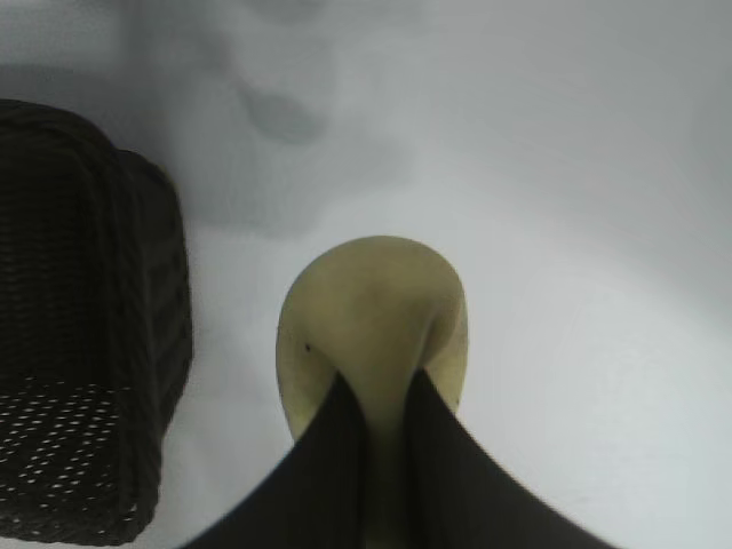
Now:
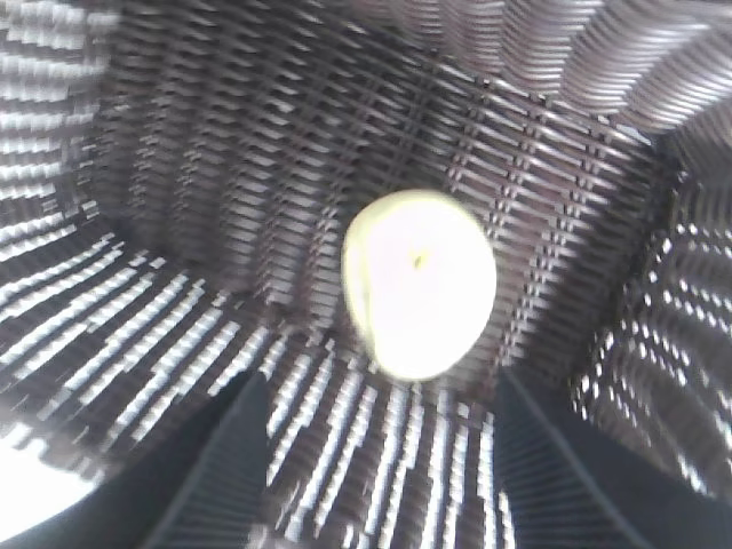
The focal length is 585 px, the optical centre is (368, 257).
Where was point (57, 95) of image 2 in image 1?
out of view
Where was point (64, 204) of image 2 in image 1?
out of view
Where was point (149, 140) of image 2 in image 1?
out of view
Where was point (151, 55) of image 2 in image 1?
out of view
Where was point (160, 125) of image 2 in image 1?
out of view
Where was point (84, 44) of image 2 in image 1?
out of view
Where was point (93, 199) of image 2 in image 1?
out of view
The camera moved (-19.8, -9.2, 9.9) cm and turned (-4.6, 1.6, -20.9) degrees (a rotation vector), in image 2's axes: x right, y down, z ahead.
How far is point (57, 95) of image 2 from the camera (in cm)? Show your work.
Match in image 1: out of view, so can't triangulate
Estimated depth ≈ 24.9 cm
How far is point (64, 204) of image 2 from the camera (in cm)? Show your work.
Match in image 1: out of view, so can't triangulate
Estimated depth ≈ 27.0 cm
